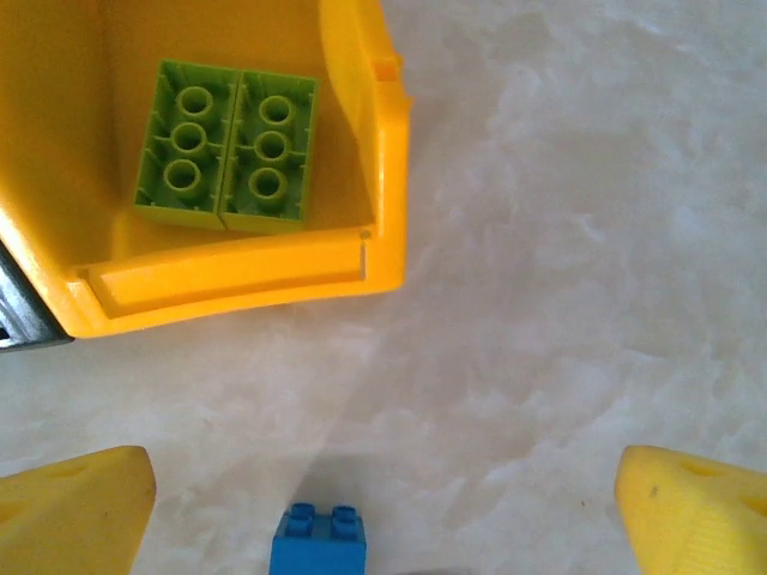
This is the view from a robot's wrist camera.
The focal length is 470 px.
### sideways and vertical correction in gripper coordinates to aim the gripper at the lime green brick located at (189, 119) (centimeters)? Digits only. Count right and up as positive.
(-7.7, 5.3)

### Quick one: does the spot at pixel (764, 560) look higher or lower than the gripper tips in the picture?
Lower.

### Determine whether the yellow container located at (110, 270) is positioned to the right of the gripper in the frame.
No.

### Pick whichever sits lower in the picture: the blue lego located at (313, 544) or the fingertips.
The blue lego located at (313, 544).

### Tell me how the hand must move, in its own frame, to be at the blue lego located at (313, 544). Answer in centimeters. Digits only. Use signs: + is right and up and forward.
(-2.4, -7.2, 3.6)

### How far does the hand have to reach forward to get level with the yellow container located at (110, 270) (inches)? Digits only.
2.9

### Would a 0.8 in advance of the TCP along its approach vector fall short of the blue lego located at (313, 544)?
Yes.

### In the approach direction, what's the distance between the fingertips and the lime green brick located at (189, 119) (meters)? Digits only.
0.130

